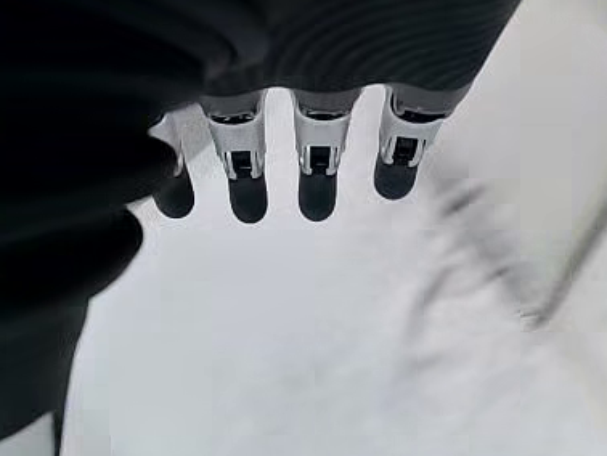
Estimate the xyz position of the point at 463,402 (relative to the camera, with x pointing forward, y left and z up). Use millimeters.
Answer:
(372, -116, -126)

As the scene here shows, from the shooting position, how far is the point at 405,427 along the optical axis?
39.1 centimetres

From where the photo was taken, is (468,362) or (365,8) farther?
(468,362)

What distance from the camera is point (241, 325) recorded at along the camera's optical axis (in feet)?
1.432

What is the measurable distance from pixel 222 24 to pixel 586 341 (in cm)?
37.6

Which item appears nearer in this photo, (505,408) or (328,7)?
(328,7)

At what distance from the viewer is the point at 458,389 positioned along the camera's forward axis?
370 mm

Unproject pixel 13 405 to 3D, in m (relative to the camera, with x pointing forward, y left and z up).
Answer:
(0.061, 0.035, -0.022)

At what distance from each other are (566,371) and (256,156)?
0.314 meters

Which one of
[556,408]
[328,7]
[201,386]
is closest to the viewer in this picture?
[328,7]

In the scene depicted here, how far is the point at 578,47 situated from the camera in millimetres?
507

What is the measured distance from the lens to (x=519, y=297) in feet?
1.176

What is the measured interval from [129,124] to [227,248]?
38.2cm

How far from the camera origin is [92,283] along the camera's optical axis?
63mm

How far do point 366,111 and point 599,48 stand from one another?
289 mm

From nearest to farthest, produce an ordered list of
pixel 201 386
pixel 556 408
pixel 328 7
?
pixel 328 7 → pixel 556 408 → pixel 201 386

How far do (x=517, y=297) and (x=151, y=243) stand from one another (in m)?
0.322

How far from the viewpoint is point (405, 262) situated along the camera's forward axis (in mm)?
374

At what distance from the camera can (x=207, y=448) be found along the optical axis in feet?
1.554

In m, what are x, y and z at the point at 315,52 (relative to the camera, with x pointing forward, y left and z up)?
(0.079, -0.002, 0.027)

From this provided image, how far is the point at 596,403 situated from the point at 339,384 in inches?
7.06

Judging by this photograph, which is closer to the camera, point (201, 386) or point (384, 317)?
point (384, 317)

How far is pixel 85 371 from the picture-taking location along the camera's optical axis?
1.695ft
